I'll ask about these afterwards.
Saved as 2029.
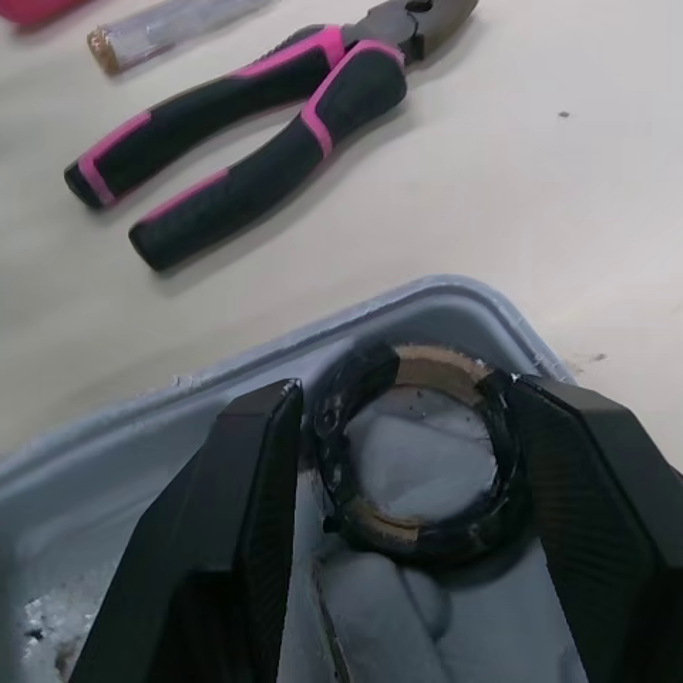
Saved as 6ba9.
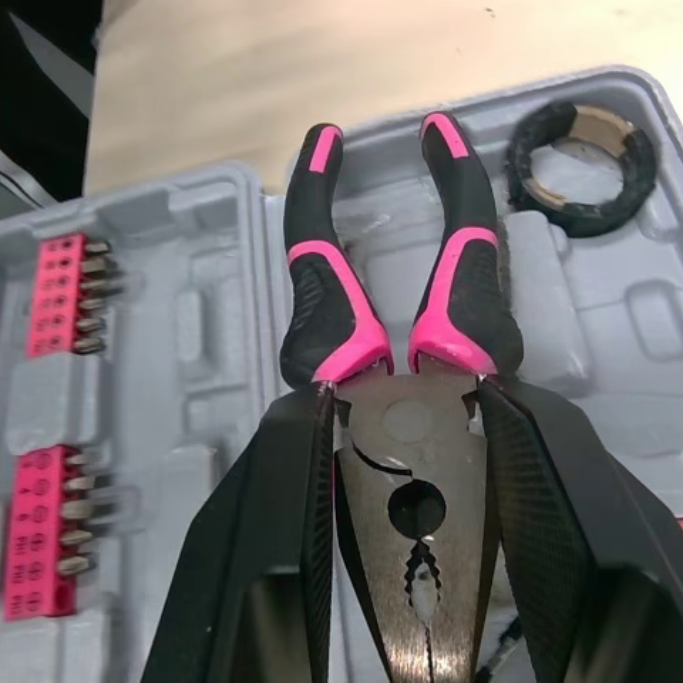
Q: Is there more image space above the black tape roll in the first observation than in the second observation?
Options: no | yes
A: yes
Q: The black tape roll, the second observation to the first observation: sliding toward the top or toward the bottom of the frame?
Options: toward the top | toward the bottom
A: toward the bottom
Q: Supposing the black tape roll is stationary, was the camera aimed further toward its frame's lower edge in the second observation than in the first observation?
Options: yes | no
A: yes
